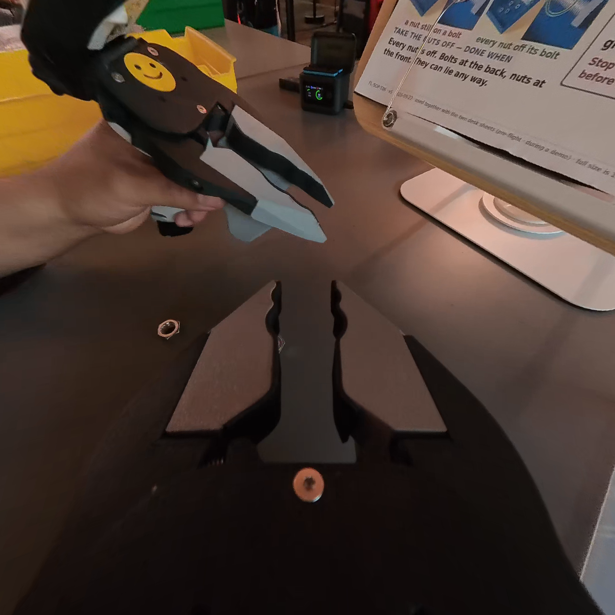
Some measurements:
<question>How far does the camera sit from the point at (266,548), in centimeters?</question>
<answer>I'd estimate 4.2 centimeters.</answer>
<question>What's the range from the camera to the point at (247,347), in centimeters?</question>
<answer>Maybe 8.8 centimeters.</answer>
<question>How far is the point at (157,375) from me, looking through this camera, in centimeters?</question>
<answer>Estimated at 18.6 centimeters.</answer>
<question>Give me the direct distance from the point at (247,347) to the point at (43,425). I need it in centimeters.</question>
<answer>~18.2 centimeters</answer>
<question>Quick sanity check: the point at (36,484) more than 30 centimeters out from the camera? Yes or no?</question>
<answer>No.</answer>
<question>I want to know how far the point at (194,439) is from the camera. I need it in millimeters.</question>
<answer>That's 62 millimeters.</answer>
